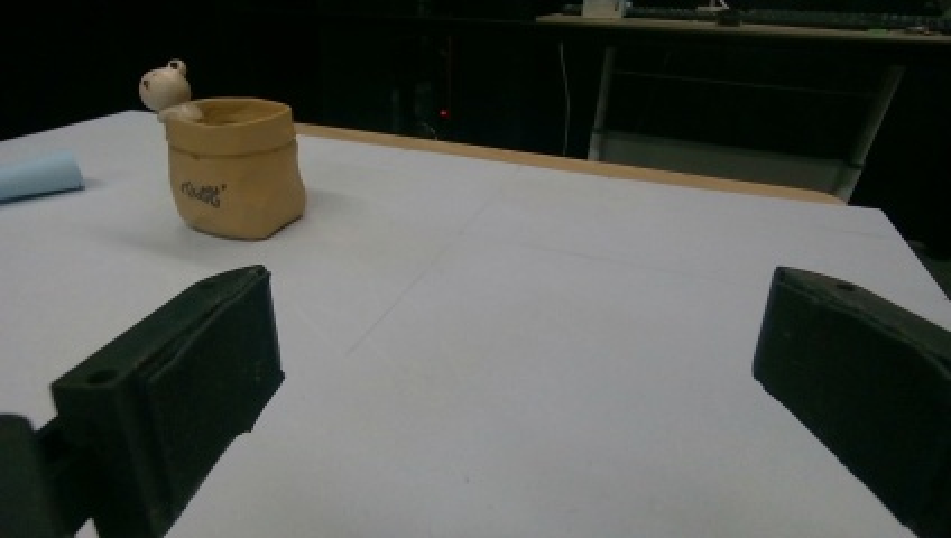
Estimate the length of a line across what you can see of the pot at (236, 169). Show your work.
Physical size: about 7.9 cm
Edge pixels: (170, 166), (292, 128)
Apparent size = sqrt((292 - 170)^2 + (166 - 128)^2) = 128 px
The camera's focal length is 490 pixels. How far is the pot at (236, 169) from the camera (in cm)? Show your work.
Depth = focal length * physical size / apparent size = 490 * 7.9 / 128 = 30.2 cm
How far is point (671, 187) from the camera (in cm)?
41.1
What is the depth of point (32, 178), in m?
0.360
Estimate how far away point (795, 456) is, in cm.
17.9
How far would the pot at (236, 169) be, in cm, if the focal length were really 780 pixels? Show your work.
Depth = focal length * physical size / apparent size = 780 * 7.9 / 128 = 48.1 cm
